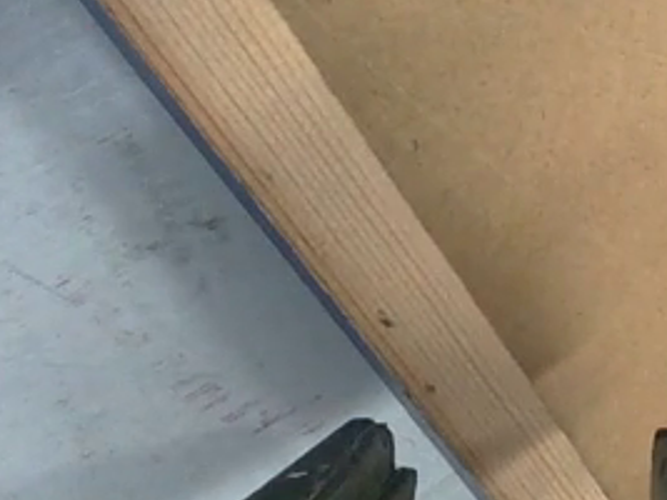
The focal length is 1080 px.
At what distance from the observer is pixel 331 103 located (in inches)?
5.14

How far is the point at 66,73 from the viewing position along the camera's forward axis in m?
0.14

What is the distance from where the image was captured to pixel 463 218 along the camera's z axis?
5.99 inches

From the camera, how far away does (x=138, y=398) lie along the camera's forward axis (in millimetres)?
152

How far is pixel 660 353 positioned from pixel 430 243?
56mm

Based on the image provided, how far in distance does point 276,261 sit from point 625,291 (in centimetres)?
5.6

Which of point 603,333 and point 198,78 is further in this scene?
point 603,333

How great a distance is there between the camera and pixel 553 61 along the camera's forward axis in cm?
15.0

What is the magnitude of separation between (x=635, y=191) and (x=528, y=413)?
3.8cm

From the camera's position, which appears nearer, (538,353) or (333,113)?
(333,113)

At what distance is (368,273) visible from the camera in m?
0.14

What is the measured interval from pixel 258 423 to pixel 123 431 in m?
0.02

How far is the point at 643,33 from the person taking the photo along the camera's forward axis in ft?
0.51

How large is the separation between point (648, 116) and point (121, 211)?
0.08 metres

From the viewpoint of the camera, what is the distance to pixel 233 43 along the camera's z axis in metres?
0.12

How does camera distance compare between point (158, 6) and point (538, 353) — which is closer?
point (158, 6)

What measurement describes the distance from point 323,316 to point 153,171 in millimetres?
32

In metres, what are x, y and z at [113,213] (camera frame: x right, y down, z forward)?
(-0.026, -0.004, 0.143)

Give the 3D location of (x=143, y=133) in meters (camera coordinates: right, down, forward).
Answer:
(-0.022, -0.014, 0.142)

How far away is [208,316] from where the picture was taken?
152 millimetres

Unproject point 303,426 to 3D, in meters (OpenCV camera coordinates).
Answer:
(-0.004, 0.026, 0.162)
